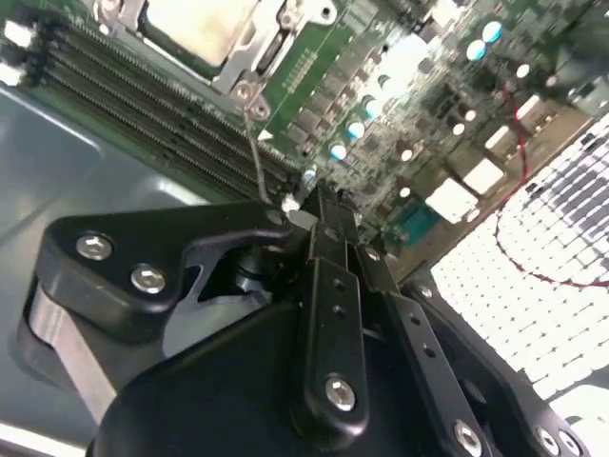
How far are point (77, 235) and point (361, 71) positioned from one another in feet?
0.508

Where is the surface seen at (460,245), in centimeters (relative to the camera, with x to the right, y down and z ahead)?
(8.0, 0.9, 19.2)

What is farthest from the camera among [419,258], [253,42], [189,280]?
[419,258]

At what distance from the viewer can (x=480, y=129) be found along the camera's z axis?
197 mm

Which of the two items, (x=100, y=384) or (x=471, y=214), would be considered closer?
(x=100, y=384)

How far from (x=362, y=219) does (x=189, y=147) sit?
0.108m

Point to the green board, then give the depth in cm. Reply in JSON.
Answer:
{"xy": [400, 105], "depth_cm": 19.3}

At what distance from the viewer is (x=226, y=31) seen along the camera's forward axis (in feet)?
0.558

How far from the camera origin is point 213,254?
0.306 ft

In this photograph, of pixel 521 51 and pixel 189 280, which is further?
pixel 521 51

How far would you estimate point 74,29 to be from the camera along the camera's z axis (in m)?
0.176

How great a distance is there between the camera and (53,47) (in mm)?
177

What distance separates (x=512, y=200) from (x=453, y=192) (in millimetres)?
26

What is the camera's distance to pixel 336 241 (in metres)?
0.120

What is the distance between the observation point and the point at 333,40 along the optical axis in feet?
0.581

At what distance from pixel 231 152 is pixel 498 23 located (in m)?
0.141

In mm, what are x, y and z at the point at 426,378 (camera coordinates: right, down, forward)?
(24, 29, 73)

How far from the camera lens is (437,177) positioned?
19.4cm

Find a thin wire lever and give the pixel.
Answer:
[258, 162]
